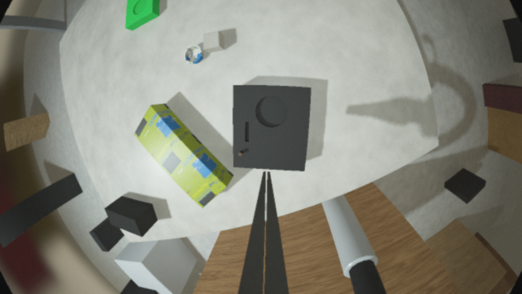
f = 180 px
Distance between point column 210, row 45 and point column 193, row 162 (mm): 172 mm
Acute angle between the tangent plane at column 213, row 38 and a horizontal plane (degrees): 0 deg
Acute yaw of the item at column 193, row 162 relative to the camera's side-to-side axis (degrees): 46 deg
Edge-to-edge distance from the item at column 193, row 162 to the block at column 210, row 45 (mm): 115 mm
